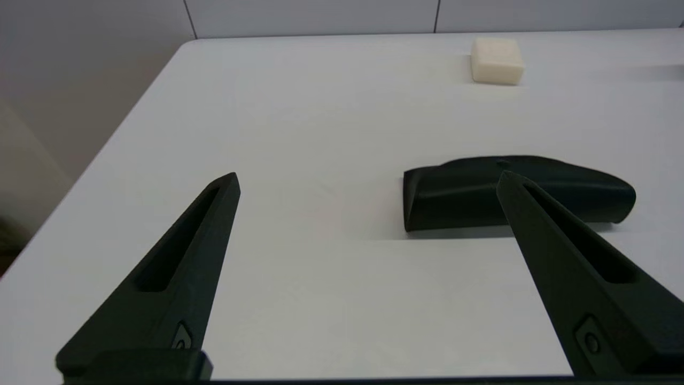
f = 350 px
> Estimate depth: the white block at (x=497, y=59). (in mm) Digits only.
443
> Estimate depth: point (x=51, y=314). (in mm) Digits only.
250
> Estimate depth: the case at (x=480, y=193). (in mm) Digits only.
273
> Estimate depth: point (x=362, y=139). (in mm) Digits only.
380
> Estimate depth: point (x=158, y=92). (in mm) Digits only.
464
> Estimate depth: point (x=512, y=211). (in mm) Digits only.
112
